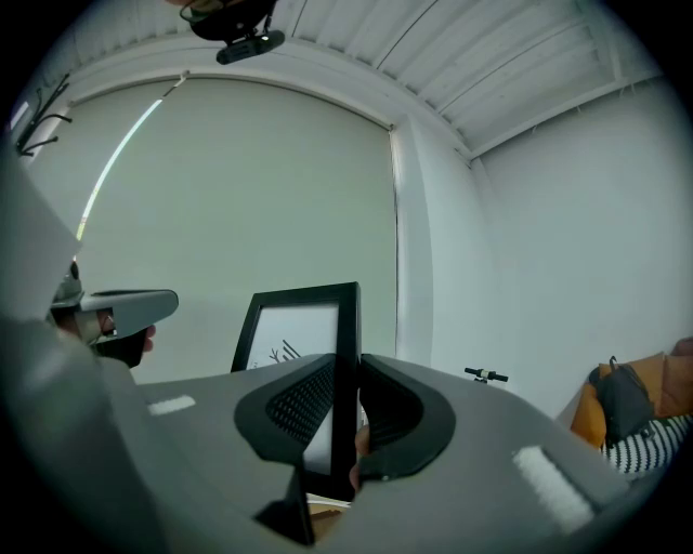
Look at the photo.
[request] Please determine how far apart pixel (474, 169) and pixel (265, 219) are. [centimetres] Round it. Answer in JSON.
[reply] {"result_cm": 197}
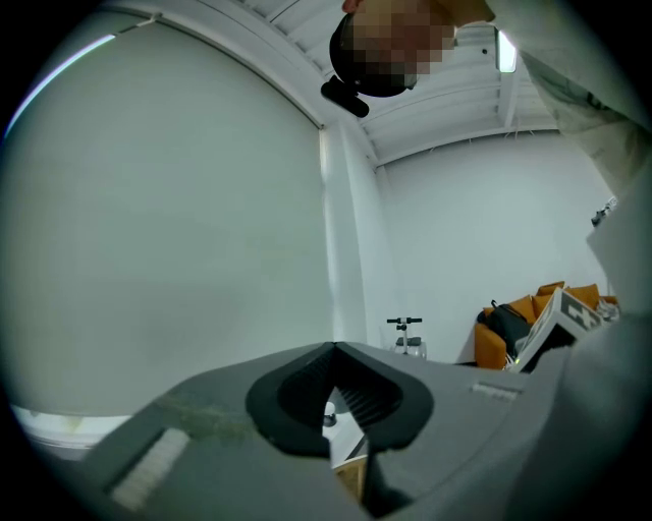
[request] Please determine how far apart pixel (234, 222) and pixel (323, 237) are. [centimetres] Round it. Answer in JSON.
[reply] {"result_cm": 54}
